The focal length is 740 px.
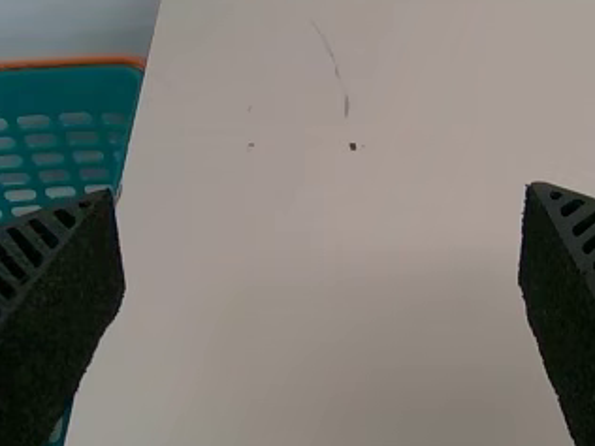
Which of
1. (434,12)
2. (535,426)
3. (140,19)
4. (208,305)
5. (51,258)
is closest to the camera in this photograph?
(51,258)

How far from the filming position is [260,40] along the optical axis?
1.603ft

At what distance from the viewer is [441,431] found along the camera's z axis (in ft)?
1.007

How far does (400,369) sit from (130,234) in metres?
0.156

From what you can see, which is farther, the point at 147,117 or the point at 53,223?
the point at 147,117

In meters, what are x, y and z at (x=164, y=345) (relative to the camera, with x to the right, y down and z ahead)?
(-0.060, 0.056, 0.344)

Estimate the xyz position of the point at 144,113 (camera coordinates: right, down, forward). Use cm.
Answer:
(-9.1, -6.6, 44.8)

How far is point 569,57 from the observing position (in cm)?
45.6

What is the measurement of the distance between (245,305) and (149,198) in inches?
3.54

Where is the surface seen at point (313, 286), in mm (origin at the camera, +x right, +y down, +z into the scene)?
(8, 31, 358)

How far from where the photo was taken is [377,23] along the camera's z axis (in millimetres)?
493

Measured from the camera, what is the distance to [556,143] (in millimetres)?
409

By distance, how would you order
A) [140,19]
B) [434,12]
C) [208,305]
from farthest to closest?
[140,19] → [434,12] → [208,305]

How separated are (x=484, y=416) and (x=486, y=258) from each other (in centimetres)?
8.4

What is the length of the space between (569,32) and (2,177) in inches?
18.44

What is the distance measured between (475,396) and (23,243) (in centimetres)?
24.2

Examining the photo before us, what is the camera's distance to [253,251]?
1.230ft

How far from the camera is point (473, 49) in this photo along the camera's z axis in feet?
1.536

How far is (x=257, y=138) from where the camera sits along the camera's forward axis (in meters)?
0.428

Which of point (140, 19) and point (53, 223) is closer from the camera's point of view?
point (53, 223)

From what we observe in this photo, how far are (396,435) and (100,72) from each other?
37.2 cm

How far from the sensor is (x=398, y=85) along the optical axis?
1.474 ft

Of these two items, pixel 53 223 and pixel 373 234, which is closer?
pixel 53 223
